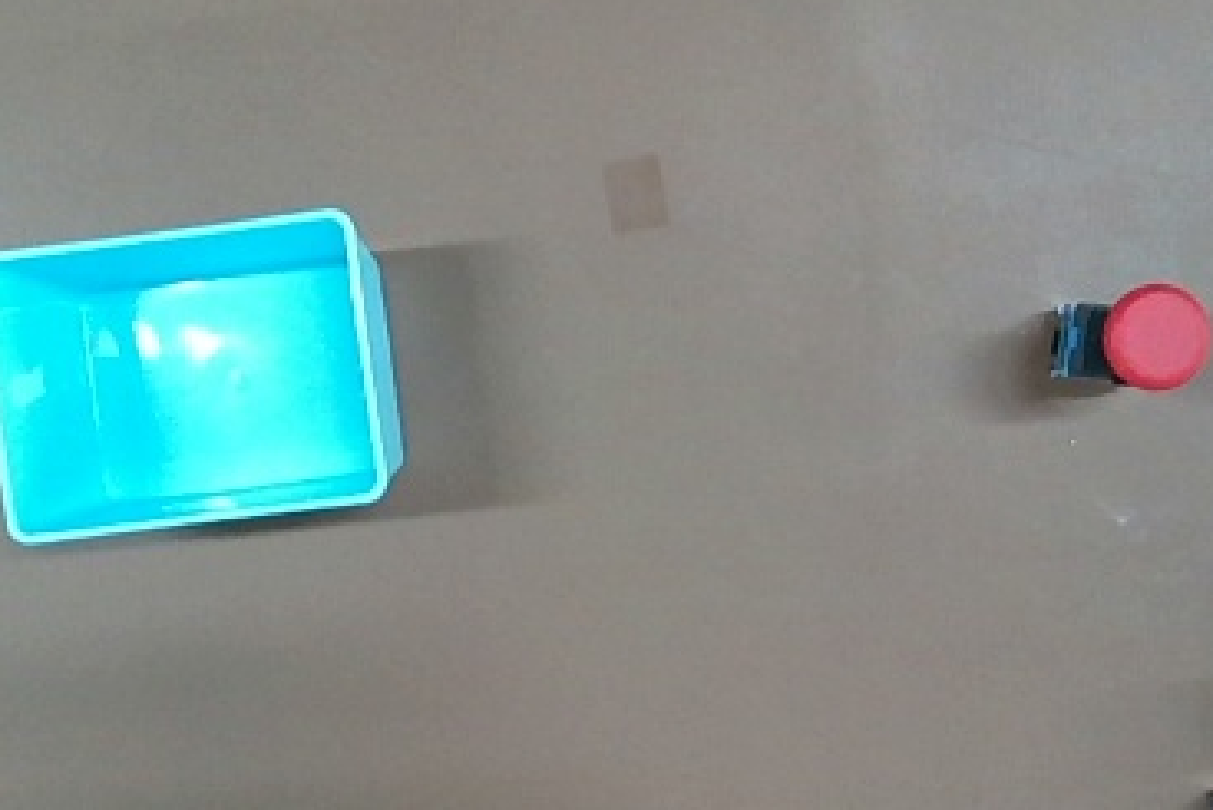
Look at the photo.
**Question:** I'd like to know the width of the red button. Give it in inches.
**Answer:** I'd put it at 1.6 in.

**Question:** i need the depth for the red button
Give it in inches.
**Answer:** The camera is 18.3 in from the red button.

